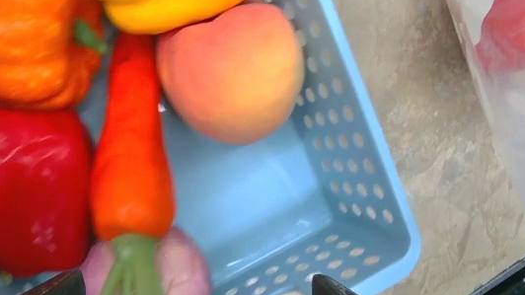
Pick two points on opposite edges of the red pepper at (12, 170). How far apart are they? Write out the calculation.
Physical size ≈ 8.2 cm
Edge pixels: (11, 274), (13, 110)
Size in pixels = √((13 - 11)² + (274 - 110)²) = 164 px
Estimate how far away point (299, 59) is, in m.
0.20
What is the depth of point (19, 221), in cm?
20.1
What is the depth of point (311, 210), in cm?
29.3
